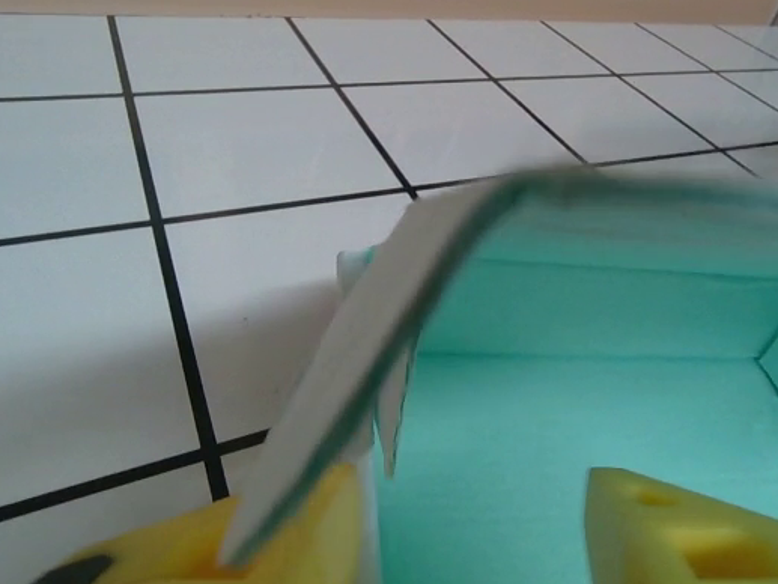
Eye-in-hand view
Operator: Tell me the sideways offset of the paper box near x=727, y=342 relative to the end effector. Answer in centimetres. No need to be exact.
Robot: Right by 9 cm
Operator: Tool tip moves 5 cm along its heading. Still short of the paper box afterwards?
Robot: Yes
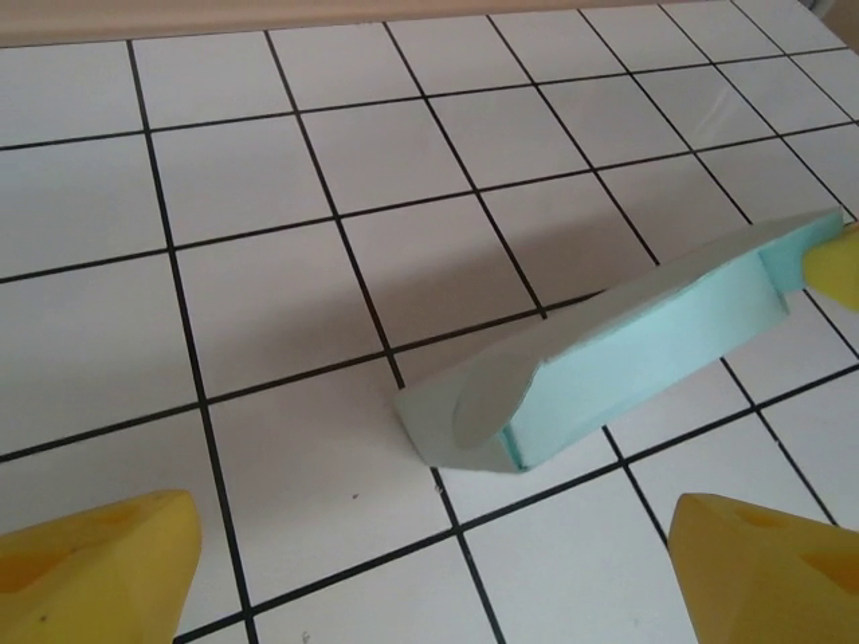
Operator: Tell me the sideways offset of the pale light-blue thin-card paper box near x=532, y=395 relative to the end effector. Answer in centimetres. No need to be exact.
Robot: Right by 3 cm
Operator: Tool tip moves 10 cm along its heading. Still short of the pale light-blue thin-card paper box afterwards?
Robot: No
